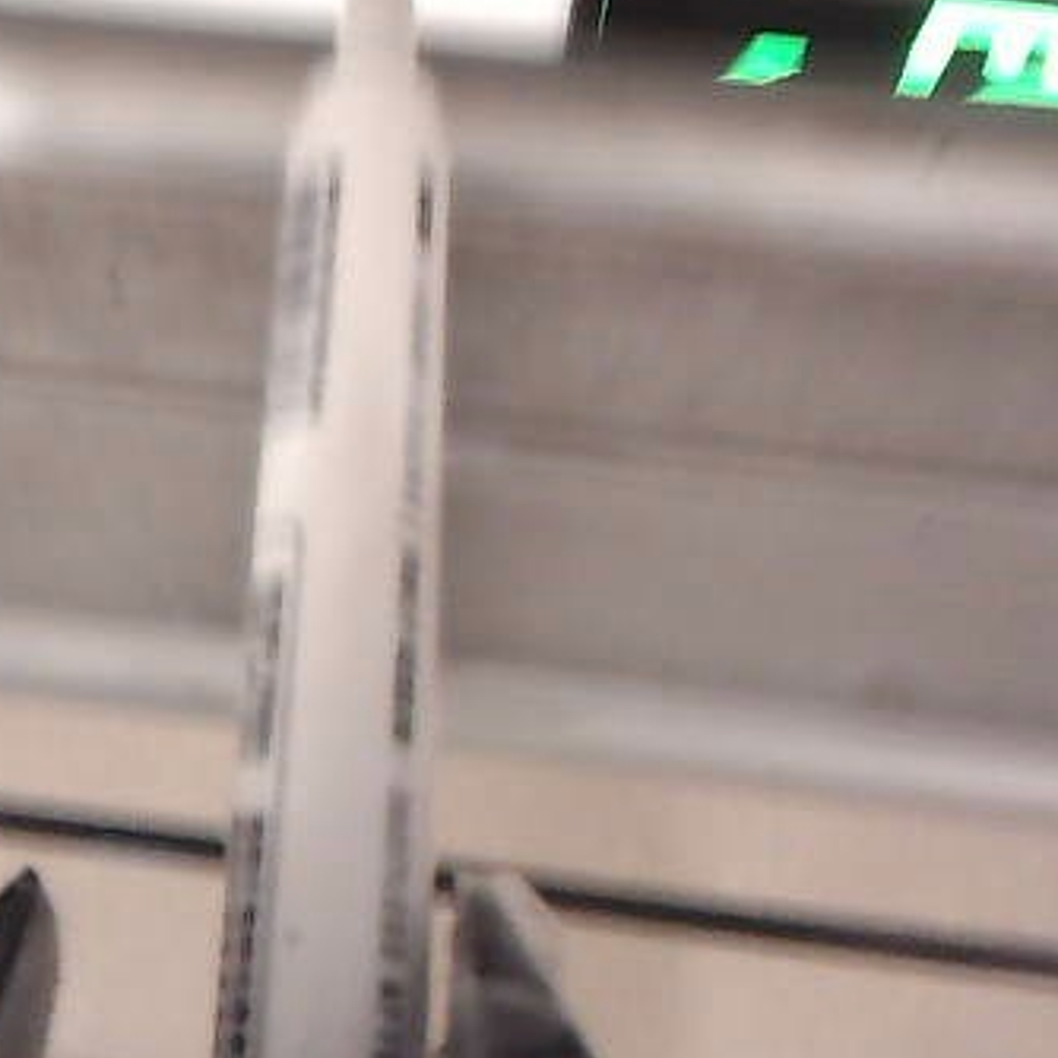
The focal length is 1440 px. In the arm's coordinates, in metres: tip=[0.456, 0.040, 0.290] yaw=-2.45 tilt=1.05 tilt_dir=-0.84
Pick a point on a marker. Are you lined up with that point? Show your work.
Marker: at (343, 549)
Going straight down, the gripper lands at: (242, 911)
Error right in the picture ≈ 0.007 m
Error up in the picture ≈ 0.026 m
Picture right, in the arm's axes = (cos(yaw), sin(yaw)) = (cos(-2.45), sin(-2.45)) = (-0.770, -0.638)
Picture up, in the arm's axes = (-sin(yaw), cos(yaw)) = (0.638, -0.770)
Move = error right × picture right + error up × picture up = 0.007 × (-0.770, -0.638) + 0.026 × (0.638, -0.770) = (0.011, -0.024) m
New position = tip + move = (0.456, 0.040) + (0.011, -0.024) = (0.467, 0.016) m
Distance to move = √(0.011² + (-0.024)²) = 0.026 m
Lined up (within 0.02 m)? 0.026 ≥ 0.02, so no
